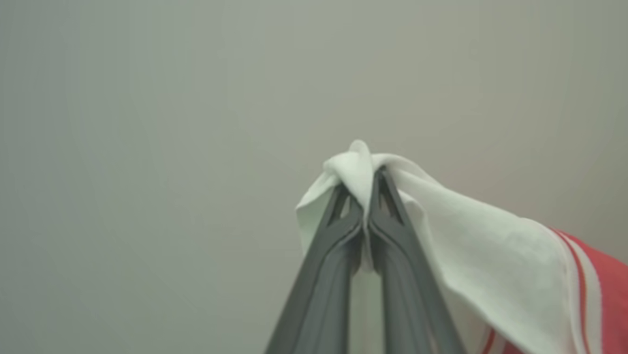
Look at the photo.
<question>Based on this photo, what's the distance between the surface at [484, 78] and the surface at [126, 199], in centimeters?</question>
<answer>37.9 cm</answer>
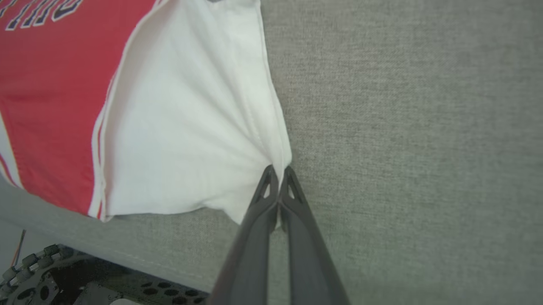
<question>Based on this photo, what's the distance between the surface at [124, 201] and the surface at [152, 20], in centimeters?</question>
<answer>11.2 cm</answer>
